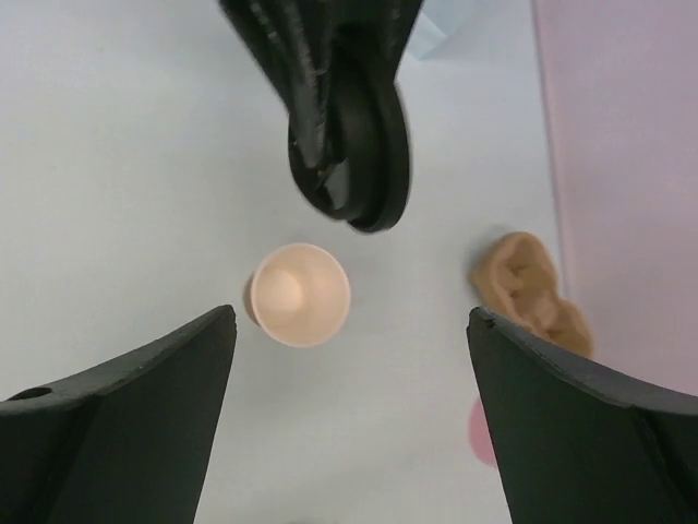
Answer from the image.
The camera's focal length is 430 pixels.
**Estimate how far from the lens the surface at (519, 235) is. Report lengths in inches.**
20.8

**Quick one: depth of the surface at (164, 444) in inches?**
3.7

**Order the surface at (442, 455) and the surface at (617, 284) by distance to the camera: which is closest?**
surface at (442, 455)

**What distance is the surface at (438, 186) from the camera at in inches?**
21.9

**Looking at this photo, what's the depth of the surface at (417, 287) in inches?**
20.7

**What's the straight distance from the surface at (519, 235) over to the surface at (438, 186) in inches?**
4.7

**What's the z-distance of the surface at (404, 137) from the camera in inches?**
6.1

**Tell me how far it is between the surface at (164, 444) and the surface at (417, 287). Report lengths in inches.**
17.6

